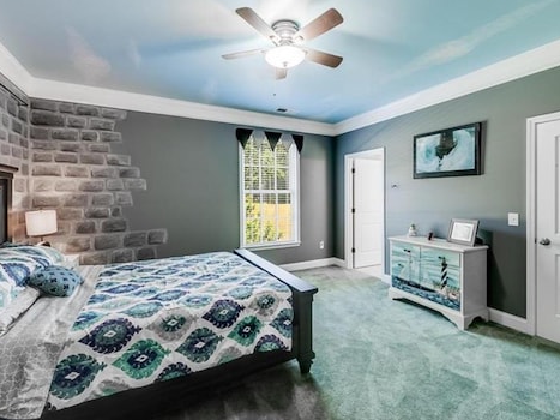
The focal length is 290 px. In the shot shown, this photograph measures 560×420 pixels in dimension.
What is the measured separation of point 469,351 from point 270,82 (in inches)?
129

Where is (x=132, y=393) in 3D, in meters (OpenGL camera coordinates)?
(-0.84, -1.04, -1.68)

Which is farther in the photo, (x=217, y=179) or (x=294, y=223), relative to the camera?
(x=294, y=223)

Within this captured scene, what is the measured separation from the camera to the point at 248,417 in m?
1.79

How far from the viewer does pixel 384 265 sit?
4.45 meters

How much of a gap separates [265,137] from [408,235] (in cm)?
259

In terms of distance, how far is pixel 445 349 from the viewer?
2.57m

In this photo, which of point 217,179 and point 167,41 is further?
point 217,179

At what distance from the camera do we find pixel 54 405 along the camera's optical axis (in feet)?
4.83

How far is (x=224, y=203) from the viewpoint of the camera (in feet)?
14.3

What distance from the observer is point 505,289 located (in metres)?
3.00

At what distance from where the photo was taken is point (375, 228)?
17.9 ft

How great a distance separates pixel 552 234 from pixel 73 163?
5091mm

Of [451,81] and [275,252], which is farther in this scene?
[275,252]

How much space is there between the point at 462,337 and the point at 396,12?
2855 mm

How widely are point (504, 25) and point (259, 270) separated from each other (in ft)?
9.25

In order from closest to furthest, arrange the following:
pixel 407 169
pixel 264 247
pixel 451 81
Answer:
1. pixel 451 81
2. pixel 407 169
3. pixel 264 247

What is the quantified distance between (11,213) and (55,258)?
86 cm

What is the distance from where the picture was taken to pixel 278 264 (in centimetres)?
493

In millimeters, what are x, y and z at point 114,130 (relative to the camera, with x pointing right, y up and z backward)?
(-2122, 1028, -3596)

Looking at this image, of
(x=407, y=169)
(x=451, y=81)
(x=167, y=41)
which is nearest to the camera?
(x=167, y=41)

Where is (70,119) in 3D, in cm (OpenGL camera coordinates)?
(-252, 109, -336)

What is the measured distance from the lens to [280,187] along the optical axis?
497 cm
